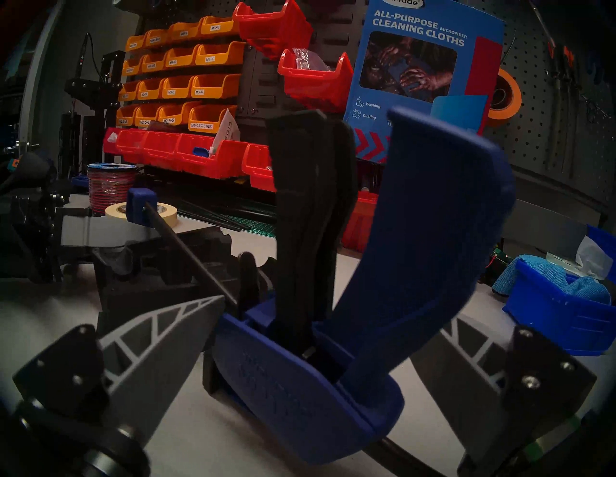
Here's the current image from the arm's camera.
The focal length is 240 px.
Point <104, 52> sits 76.7 cm from the camera.
Seen from the camera, point <376, 122> lies at a depth of 28.9 cm.
Relative to the camera, point <222, 43> sits at a depth of 49.2 cm.
Depth-wise, of point <204, 456> and point <136, 242>, the nearer is point <204, 456>.
